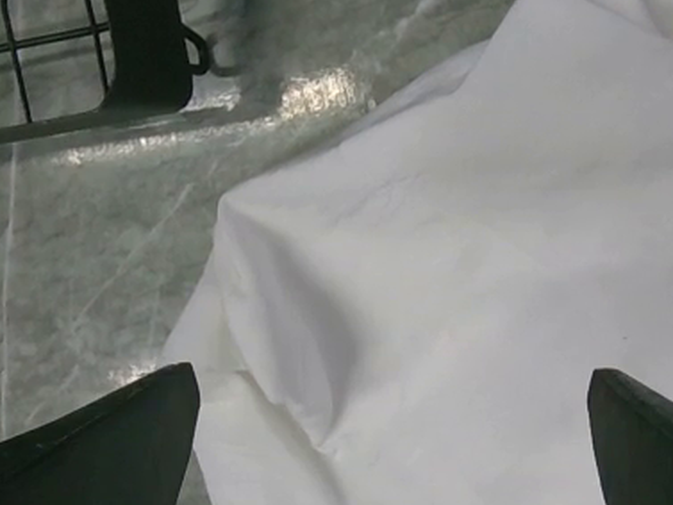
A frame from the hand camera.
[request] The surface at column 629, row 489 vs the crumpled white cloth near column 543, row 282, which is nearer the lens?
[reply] surface at column 629, row 489
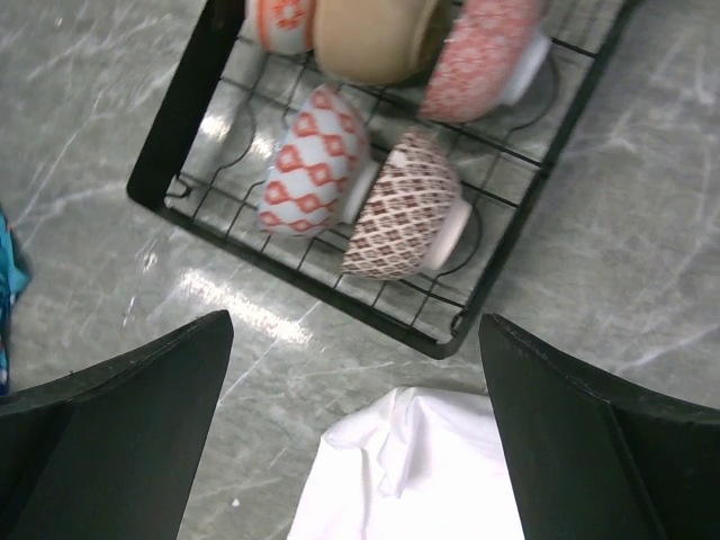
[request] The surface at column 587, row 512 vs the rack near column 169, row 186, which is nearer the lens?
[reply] surface at column 587, row 512
